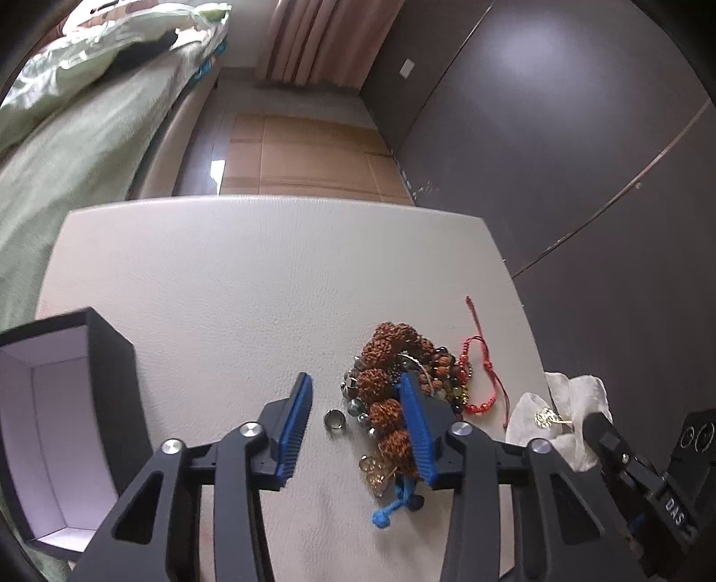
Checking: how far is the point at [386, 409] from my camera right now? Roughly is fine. 0.13 metres from the camera.
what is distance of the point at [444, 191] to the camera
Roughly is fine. It's 0.83 metres away.
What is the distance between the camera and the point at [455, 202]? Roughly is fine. About 0.79 metres from the camera.
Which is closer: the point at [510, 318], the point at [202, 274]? It looks like the point at [202, 274] is nearer.
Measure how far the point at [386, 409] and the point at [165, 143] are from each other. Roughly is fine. My estimate is 0.66 metres.
